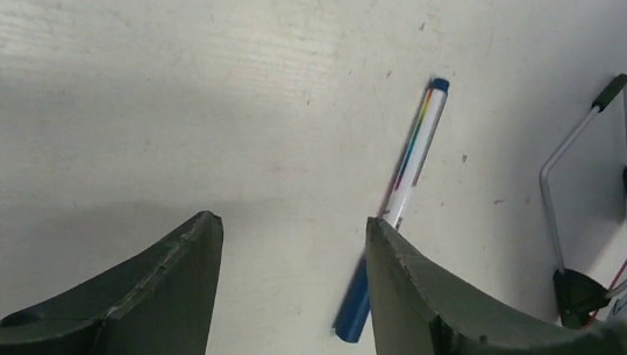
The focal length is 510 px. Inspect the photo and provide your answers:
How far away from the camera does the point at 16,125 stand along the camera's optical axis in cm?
14.8

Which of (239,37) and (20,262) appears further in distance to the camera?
(239,37)

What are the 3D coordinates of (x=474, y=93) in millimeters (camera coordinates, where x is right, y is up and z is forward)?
(95, 49, 296)

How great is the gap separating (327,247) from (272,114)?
0.072 m

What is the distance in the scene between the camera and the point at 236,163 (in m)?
0.200

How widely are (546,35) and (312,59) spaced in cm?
20.7

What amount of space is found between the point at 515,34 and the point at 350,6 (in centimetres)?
14.5

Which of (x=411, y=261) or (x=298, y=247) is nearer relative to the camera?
(x=411, y=261)

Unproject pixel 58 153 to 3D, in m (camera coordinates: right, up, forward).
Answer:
(-0.080, 0.008, 0.157)

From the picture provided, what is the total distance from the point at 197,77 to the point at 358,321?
0.146m

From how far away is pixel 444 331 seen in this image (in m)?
0.067

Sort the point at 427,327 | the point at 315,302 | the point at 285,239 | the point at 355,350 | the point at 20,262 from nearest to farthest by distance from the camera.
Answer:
1. the point at 427,327
2. the point at 20,262
3. the point at 285,239
4. the point at 315,302
5. the point at 355,350

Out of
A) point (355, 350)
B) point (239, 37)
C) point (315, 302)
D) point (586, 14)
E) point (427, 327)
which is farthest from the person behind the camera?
point (586, 14)

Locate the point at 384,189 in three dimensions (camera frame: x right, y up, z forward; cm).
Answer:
(3.7, -0.6, 26.0)

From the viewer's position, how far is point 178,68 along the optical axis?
17.7 cm

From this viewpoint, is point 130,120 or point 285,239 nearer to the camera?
point 130,120

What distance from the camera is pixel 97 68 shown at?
0.160 m

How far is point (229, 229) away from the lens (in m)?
0.204

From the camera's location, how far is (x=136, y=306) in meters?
0.081

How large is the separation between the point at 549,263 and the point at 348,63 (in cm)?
27.5

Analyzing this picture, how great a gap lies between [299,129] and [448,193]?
0.397 ft

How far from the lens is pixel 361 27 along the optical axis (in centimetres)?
23.0

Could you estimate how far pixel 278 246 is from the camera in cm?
22.2
